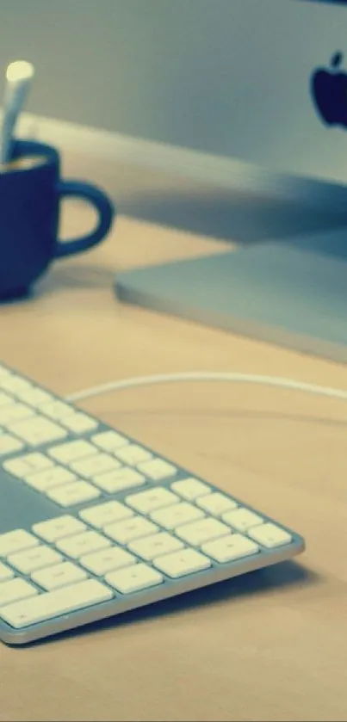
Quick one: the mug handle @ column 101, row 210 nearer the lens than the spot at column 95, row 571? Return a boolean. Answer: false
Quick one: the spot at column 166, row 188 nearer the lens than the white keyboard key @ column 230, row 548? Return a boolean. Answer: false
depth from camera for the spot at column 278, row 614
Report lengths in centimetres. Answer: 67.7 cm
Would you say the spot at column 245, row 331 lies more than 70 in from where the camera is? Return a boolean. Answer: false
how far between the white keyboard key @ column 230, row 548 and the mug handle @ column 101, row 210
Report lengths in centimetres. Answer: 42.6 cm
